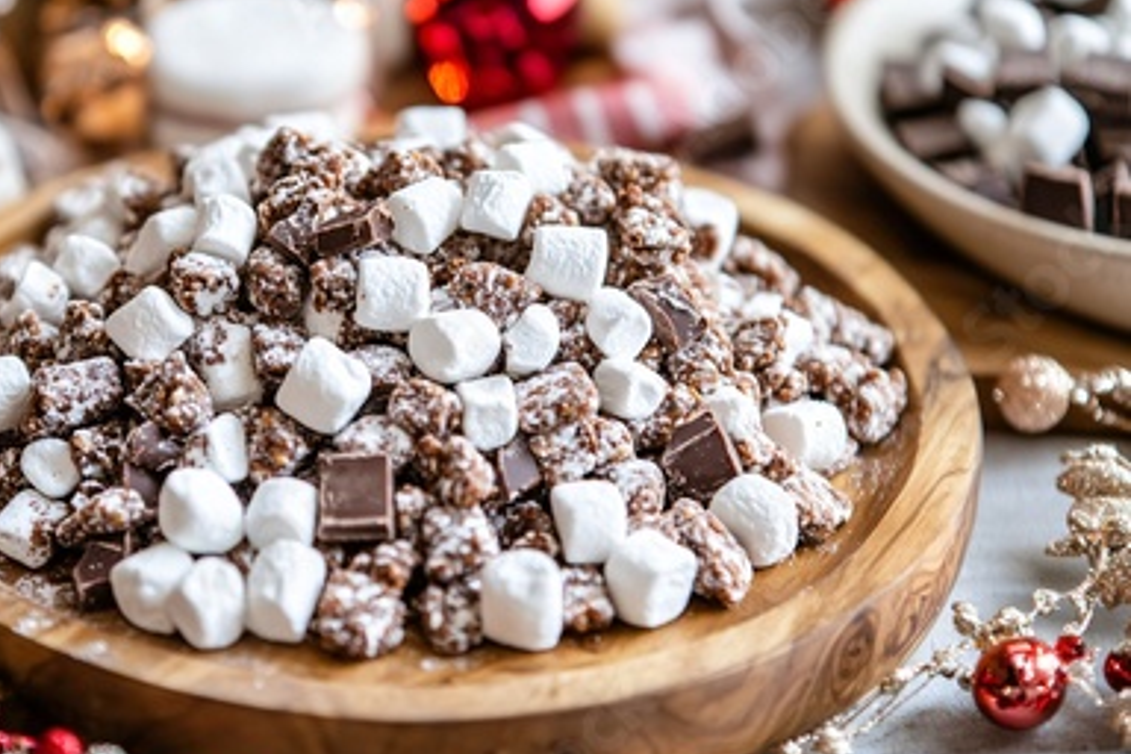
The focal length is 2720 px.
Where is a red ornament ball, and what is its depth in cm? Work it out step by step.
Pixel: (1020, 684)
Edges: (973, 699), (1061, 667)
Apparent size = √((1061 - 973)² + (699 - 667)²) = 94 px
True size ≈ 1.4 cm
Distance from the camera = focal length × true size / apparent size = 2720 × 1.4 / 94 = 40.5 cm
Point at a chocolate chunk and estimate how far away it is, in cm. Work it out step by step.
Pixel: (699, 457)
Edges: (693, 496), (708, 410)
Apparent size = √((708 - 693)² + (496 - 410)²) = 87 px
True size ≈ 1.3 cm
Distance from the camera = focal length × true size / apparent size = 2720 × 1.3 / 87 = 40.6 cm
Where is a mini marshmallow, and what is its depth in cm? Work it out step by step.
Pixel: (522, 599)
Edges: (516, 552), (528, 649)
Apparent size = √((528 - 516)² + (649 - 552)²) = 98 px
True size ≈ 1.4 cm
Distance from the camera = focal length × true size / apparent size = 2720 × 1.4 / 98 = 38.9 cm
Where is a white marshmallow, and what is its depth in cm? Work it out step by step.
Pixel: (284, 590)
Edges: (269, 640), (298, 543)
Apparent size = √((298 - 269)² + (640 - 543)²) = 101 px
True size ≈ 1.5 cm
Distance from the camera = focal length × true size / apparent size = 2720 × 1.5 / 101 = 40.4 cm
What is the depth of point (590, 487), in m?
0.400
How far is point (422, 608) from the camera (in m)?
0.393
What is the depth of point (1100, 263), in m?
0.473
